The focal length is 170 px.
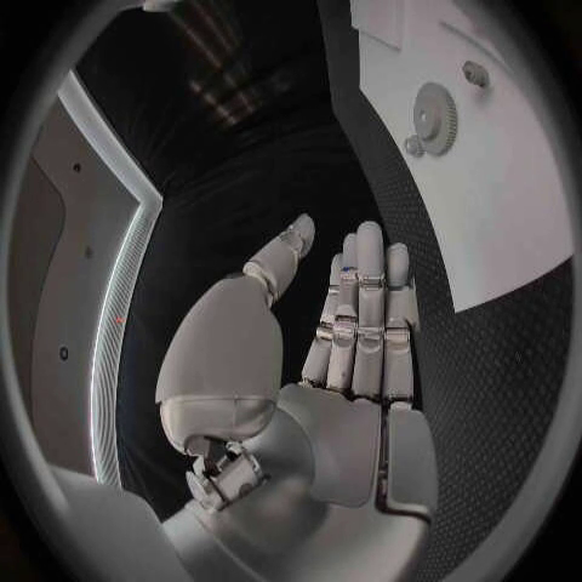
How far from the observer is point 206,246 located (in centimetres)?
104.7

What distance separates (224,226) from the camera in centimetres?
105.4

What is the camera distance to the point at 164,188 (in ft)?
4.040

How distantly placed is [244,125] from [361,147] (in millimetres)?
1213

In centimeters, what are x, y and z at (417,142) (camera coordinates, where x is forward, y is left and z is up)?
(11.2, -13.0, 12.3)

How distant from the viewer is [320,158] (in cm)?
102.8

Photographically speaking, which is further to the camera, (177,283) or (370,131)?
(177,283)

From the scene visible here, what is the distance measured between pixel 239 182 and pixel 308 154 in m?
0.553

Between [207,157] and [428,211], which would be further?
[207,157]

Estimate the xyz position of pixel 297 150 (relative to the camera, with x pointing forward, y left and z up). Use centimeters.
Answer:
(107.8, -3.9, 86.0)

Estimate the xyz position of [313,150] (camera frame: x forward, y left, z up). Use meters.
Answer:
(1.053, -0.157, 0.845)

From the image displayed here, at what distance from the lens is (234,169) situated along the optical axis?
1163mm

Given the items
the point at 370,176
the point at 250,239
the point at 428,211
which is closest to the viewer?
the point at 428,211

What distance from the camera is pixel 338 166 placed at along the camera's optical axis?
98.7 centimetres

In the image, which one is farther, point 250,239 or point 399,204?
point 250,239

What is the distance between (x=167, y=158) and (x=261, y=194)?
97.7 centimetres

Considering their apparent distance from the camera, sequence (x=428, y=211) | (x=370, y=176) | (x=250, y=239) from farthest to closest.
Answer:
(x=250, y=239)
(x=370, y=176)
(x=428, y=211)

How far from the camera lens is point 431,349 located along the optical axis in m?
0.174

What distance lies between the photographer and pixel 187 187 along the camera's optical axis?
1.239 m

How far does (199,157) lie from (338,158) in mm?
1196

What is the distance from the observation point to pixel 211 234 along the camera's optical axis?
106.2 cm

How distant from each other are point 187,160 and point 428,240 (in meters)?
1.729

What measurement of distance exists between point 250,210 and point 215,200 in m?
0.362
